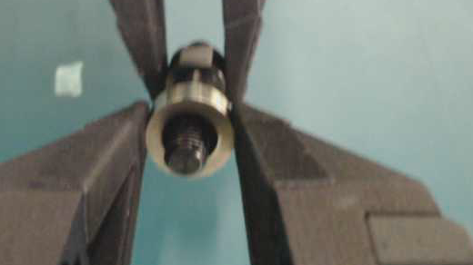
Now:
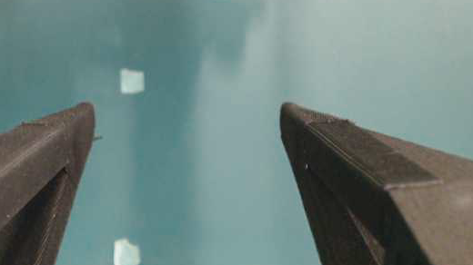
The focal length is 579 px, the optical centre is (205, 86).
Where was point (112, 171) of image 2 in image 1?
out of view
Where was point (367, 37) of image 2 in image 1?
hidden
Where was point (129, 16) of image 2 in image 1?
hidden
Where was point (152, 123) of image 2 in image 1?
out of view
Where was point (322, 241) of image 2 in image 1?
on the gripper
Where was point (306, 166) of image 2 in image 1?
on the gripper
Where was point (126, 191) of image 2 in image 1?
out of view
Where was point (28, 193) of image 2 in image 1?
on the gripper
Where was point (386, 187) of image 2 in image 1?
on the gripper
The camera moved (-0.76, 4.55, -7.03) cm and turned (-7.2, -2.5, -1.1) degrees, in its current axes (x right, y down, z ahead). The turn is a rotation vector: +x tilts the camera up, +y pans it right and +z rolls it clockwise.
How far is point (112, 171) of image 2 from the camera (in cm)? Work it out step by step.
In image 1: out of view, so can't triangulate
Estimated depth ≈ 27.1 cm
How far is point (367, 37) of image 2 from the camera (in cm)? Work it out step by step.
In image 1: hidden, so can't triangulate
Estimated depth ≈ 31.4 cm
